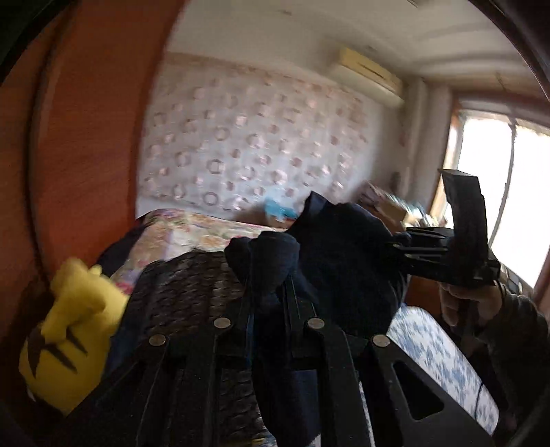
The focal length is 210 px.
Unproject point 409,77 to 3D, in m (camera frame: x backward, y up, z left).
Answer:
(-1.585, 1.813, -1.633)

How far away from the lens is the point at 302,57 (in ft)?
5.06

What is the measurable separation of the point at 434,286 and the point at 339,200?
4.383 ft

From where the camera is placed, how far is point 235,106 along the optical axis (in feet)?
5.46

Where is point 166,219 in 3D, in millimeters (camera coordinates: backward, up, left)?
(-1165, 78, 614)

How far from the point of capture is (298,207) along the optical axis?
214.9cm

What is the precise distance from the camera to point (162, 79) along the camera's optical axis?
141.1 cm

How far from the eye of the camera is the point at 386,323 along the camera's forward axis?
0.480 feet

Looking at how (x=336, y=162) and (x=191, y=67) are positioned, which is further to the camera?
(x=336, y=162)

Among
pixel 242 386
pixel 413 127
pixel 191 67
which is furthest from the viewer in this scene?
pixel 413 127

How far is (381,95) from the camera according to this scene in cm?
167.1

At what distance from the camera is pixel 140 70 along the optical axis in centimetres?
60.8

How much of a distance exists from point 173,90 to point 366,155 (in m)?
2.07

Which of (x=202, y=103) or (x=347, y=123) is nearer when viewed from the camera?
(x=202, y=103)

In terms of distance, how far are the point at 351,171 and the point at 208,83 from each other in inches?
66.27

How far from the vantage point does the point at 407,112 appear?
173.9cm

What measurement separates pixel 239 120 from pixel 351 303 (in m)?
1.93
